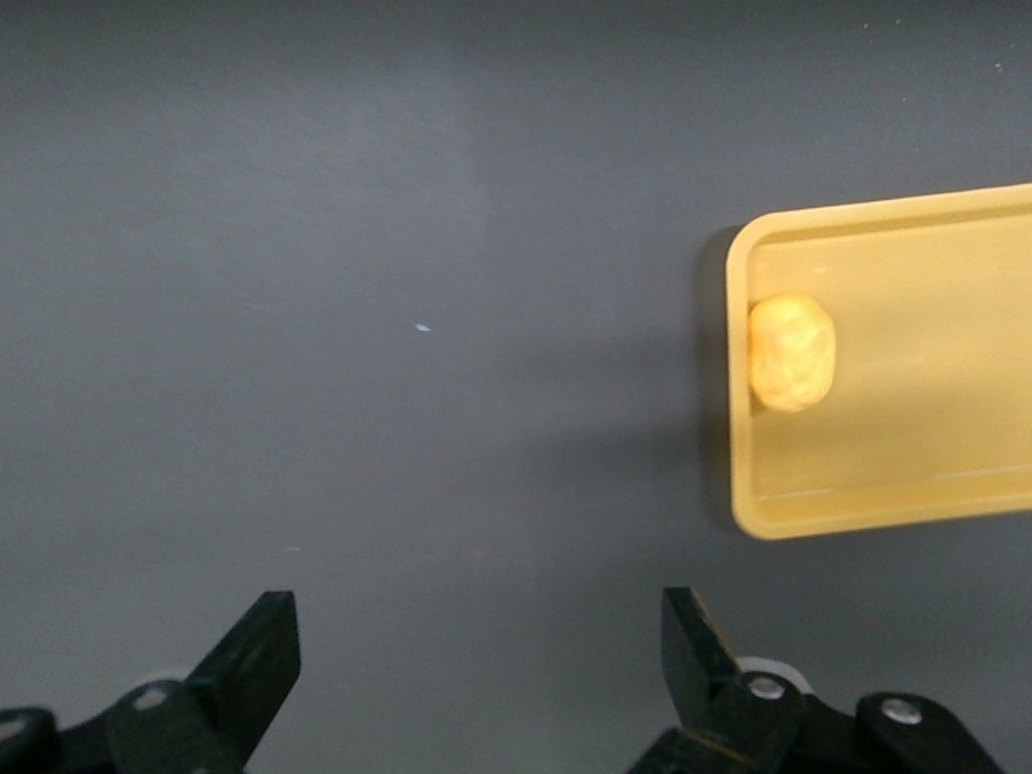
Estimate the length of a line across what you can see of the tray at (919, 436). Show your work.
Physical size ≈ 26.0 cm
Opposite edges: (878, 202), (885, 524)
Apparent size = √((885 − 878)² + (524 − 202)²) = 322 px
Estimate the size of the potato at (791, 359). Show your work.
Physical size ≈ 8.9 cm
Opposite edges: (791, 294), (791, 411)
Apparent size = 411 − 294 = 117 px
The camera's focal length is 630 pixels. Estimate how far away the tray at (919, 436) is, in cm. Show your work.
Distance from the camera = focal length × physical size / apparent size = 630 × 26.0 / 322 = 50.9 cm
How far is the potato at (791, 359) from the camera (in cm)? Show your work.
Distance from the camera = focal length × physical size / apparent size = 630 × 8.9 / 117 = 47.9 cm
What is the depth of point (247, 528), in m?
0.534
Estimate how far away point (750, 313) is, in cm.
48.5
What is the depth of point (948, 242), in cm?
48.6
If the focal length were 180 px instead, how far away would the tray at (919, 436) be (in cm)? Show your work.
Distance from the camera = focal length × physical size / apparent size = 180 × 26.0 / 322 = 14.5 cm
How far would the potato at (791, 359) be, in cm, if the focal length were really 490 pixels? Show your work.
Distance from the camera = focal length × physical size / apparent size = 490 × 8.9 / 117 = 37.3 cm
